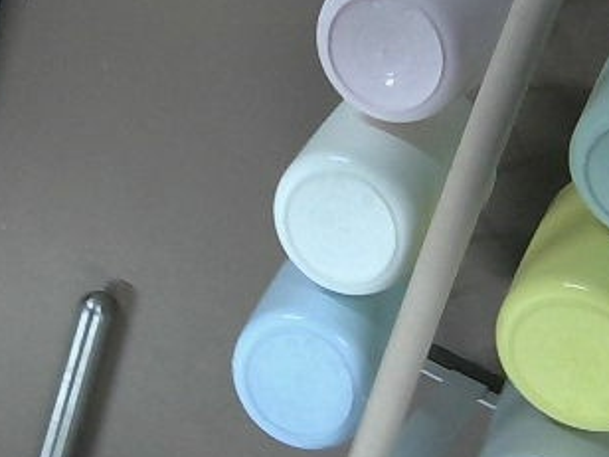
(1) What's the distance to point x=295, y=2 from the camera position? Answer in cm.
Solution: Approximately 50.2 cm.
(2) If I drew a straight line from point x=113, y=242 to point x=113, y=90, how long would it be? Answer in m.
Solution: Approximately 0.098 m.
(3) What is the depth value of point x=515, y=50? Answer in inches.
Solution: Approximately 11.0 in.
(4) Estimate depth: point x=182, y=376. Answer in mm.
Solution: Approximately 581 mm.
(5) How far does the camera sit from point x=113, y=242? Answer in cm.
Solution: Approximately 58.8 cm.
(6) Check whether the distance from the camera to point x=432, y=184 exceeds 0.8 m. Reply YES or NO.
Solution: NO.
